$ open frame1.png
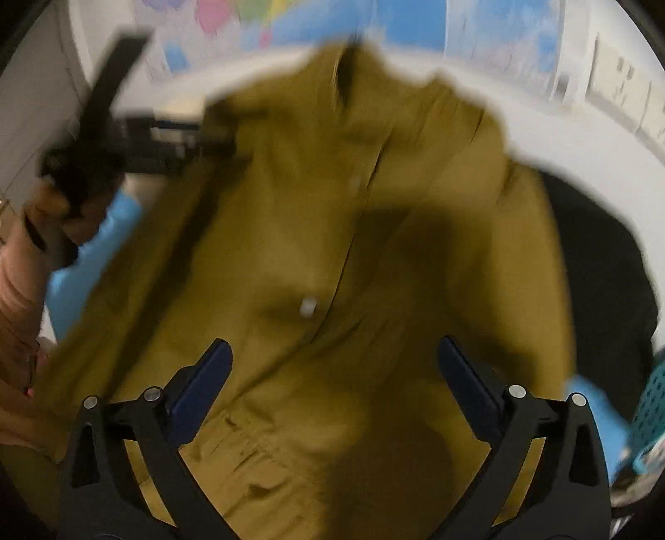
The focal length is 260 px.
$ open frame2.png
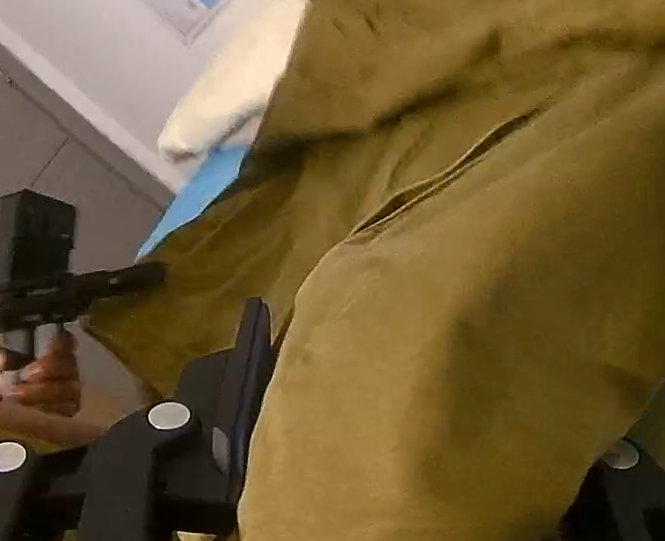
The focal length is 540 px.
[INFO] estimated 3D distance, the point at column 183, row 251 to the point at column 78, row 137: 58 inches.
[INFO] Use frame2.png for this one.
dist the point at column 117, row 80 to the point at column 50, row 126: 15 inches.
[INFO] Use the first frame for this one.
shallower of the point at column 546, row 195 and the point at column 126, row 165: The point at column 126, row 165.
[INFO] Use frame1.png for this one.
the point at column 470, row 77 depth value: 9 inches.
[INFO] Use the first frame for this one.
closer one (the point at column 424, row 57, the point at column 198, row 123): The point at column 198, row 123.
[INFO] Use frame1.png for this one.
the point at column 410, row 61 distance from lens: 10 inches.
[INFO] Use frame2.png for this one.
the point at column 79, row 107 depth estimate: 64 inches.
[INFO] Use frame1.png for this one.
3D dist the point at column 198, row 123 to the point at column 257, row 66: 11 inches.
